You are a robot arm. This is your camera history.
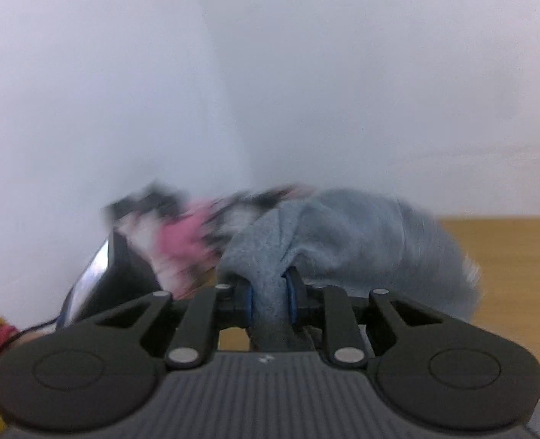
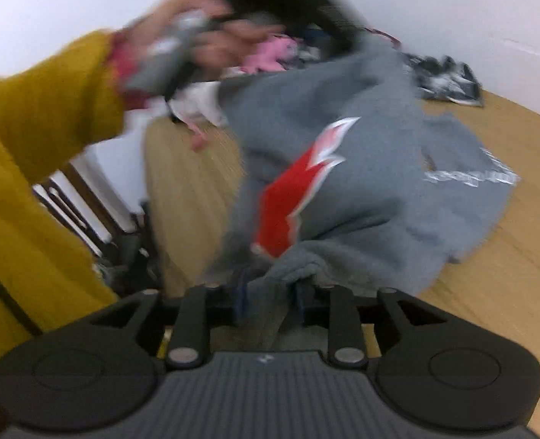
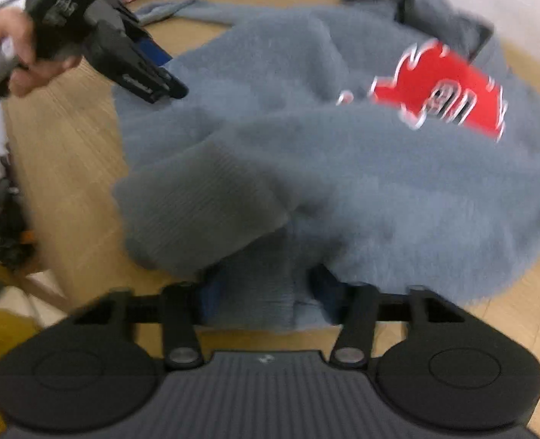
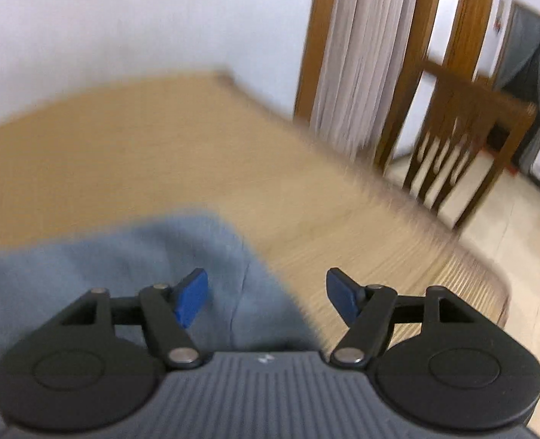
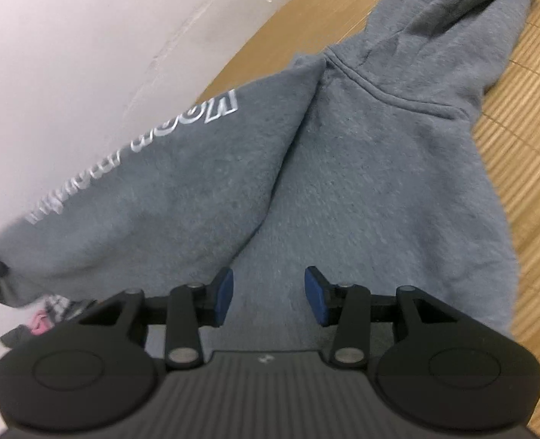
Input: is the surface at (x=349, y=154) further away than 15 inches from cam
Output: no
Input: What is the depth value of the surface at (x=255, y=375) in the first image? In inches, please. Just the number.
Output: 2.1
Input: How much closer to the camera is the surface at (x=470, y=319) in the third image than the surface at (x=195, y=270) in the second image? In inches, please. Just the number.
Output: 11.3
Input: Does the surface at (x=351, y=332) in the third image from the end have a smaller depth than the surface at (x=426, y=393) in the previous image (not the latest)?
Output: no
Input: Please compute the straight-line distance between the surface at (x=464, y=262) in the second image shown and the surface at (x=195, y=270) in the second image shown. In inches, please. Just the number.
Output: 12.8
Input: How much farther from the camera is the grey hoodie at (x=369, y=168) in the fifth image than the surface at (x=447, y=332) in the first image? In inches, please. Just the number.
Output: 4.5
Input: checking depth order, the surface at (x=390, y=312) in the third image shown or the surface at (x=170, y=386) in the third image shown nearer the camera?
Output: surface at (x=170, y=386) in the third image shown
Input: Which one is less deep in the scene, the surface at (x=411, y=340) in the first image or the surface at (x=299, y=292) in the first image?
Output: surface at (x=411, y=340) in the first image
